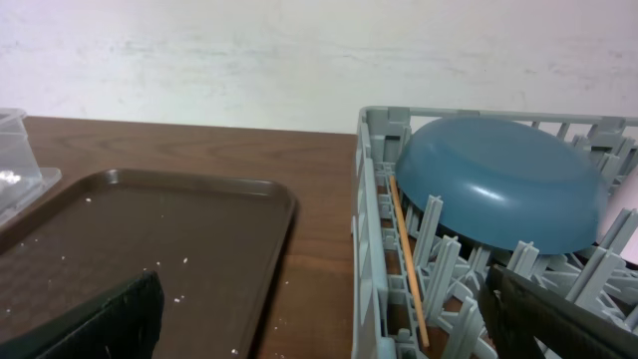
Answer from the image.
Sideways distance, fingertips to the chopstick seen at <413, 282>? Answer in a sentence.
The off-center distance of the chopstick seen at <413, 282> from the gripper centerline is 3.3in to the right.
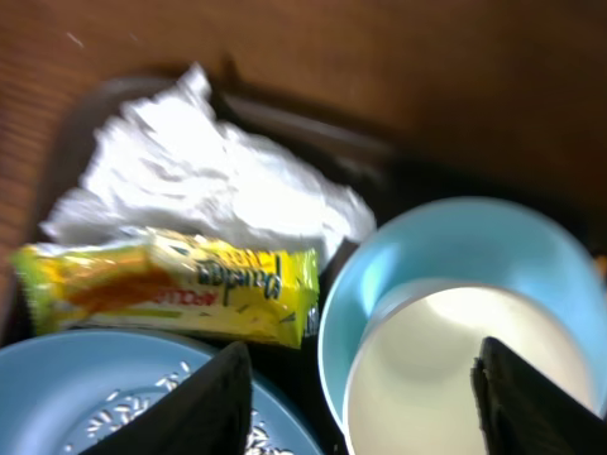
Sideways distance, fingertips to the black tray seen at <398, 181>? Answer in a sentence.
The off-center distance of the black tray seen at <398, 181> from the gripper centerline is 0.8in to the right.
